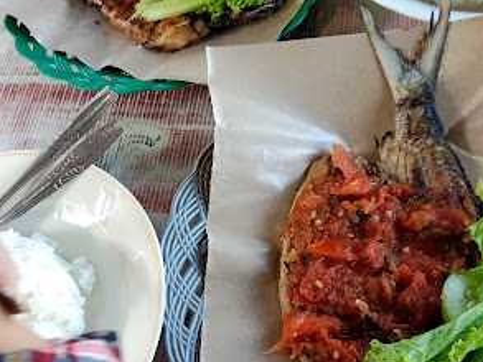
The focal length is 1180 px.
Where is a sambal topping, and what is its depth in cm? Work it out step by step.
Position in the image: (366, 264)
Opposite edges: (312, 359), (412, 188)
Apparent span = √((412 − 312)² + (359 − 188)²) = 198 px
Physical span ≈ 11.9 cm
Distance = focal length × physical span ÷ apparent span = 1180 × 11.9 ÷ 198 = 70.9 cm
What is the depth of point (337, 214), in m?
0.725
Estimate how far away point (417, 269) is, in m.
0.696
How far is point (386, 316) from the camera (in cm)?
68.2
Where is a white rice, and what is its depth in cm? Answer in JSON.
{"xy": [32, 293], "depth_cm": 63.8}
